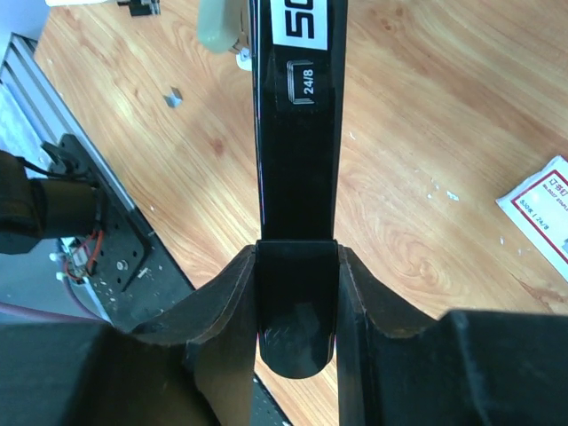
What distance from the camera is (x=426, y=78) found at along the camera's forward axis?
238mm

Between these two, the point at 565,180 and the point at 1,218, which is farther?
the point at 1,218

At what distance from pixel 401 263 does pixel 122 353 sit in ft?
0.751

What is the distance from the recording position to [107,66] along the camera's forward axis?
1.390 feet

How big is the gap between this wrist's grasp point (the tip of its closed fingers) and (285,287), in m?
0.024

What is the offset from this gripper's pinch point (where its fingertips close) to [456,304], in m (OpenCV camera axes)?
(0.108, 0.040, 0.082)

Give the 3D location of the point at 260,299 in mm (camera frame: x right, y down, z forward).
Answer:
(-8, 29, 128)

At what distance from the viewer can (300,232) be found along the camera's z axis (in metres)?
0.126

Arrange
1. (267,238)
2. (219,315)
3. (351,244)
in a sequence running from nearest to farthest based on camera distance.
(219,315)
(267,238)
(351,244)

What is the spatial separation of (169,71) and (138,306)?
23.8 cm

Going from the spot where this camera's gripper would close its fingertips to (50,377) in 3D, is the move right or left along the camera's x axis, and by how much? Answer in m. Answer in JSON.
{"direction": "left", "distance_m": 0.019}

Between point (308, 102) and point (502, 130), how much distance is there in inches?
6.25

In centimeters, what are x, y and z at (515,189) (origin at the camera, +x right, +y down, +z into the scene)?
(12.6, -1.3, 20.3)

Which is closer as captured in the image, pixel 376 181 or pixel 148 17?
pixel 376 181

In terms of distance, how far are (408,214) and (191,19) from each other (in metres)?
0.267

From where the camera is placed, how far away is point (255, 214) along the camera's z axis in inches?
12.46

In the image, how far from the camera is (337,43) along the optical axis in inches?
4.22

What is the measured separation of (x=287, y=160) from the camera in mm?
119

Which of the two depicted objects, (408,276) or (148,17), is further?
(148,17)

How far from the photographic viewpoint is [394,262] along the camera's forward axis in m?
0.253

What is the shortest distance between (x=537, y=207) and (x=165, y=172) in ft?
1.015

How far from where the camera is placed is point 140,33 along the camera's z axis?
39.2 centimetres

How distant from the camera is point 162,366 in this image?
0.050m

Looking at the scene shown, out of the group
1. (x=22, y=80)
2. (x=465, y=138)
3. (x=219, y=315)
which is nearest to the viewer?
(x=219, y=315)

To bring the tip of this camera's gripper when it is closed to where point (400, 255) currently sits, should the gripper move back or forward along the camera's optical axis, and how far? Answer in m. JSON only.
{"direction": "forward", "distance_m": 0.100}

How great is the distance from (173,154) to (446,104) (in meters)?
0.248

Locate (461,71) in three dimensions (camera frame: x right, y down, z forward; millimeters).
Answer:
(108, -86, 227)
